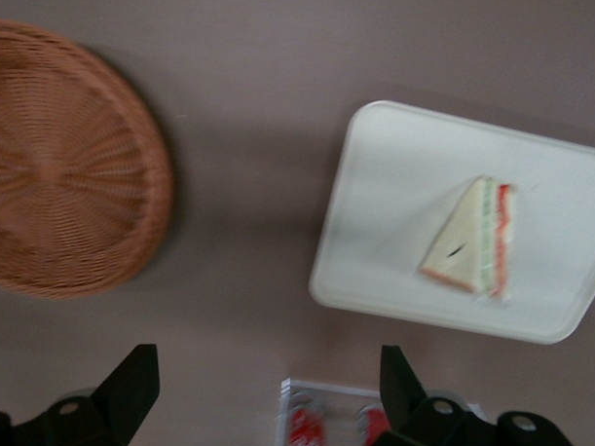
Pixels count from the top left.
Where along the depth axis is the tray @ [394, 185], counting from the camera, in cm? 44.8 cm
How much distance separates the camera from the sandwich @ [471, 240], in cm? 42.7 cm
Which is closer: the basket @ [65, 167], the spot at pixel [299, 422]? the basket @ [65, 167]
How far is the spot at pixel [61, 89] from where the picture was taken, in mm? 406 mm
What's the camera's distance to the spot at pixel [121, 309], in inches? 20.1 in
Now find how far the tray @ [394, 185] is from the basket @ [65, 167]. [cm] 38.5 cm
